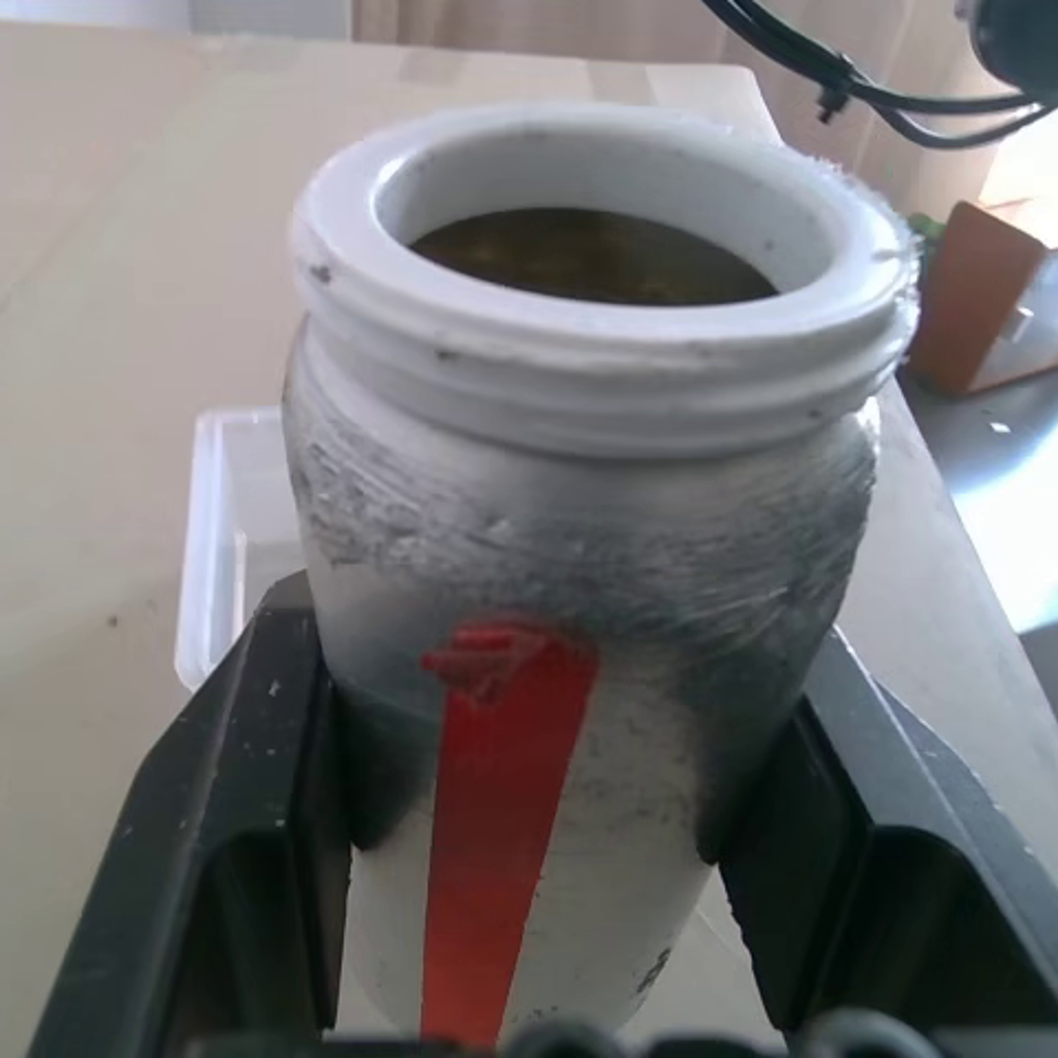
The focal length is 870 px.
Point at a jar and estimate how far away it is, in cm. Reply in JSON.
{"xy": [583, 516], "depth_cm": 5.4}
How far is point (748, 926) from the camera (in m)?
0.08
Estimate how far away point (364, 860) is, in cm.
8.3
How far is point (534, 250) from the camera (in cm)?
7.1
